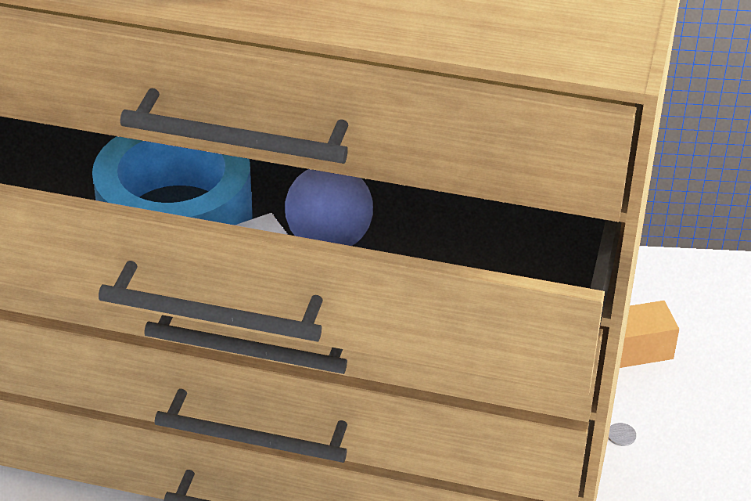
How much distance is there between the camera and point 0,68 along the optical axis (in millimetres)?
1102

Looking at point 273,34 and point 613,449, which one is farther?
point 613,449

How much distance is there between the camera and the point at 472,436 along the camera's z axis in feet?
4.027

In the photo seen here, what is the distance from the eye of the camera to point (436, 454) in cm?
125.1

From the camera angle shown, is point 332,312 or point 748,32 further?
point 748,32

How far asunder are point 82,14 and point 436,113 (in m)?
0.241

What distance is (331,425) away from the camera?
4.130ft

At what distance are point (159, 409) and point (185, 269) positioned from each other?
0.239 metres

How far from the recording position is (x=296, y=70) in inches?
41.00

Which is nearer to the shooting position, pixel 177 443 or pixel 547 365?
pixel 547 365

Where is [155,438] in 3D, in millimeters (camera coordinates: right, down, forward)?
(-177, 151, 1323)

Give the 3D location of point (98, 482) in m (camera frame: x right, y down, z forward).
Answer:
(-0.232, 0.194, 1.381)

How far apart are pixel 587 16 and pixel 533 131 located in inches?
3.69

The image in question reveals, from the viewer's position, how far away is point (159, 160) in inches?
47.49

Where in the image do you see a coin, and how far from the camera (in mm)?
(622,434), 1444 mm

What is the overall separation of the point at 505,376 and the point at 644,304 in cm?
46.0

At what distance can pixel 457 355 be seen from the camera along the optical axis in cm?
108.1

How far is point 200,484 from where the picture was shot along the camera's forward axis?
1.347m
